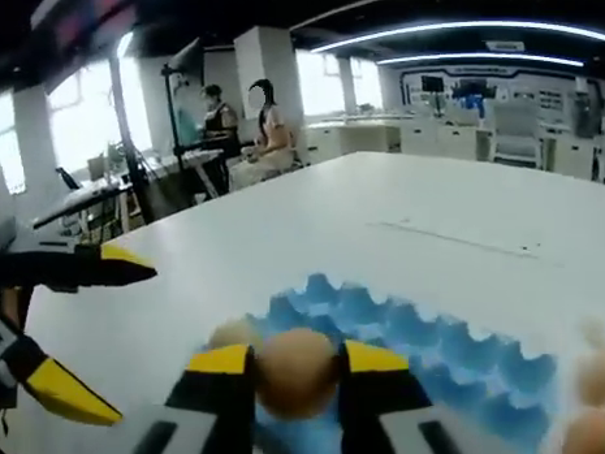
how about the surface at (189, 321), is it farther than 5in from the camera yes
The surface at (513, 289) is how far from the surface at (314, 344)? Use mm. It's about 250mm.
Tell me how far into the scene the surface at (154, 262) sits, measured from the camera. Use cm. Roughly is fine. The surface at (154, 262) sits about 41cm away.
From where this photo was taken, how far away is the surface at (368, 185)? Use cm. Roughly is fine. The surface at (368, 185) sits about 64cm away.
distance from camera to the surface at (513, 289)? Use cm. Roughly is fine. 23cm from the camera.
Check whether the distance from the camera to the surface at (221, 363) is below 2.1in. no
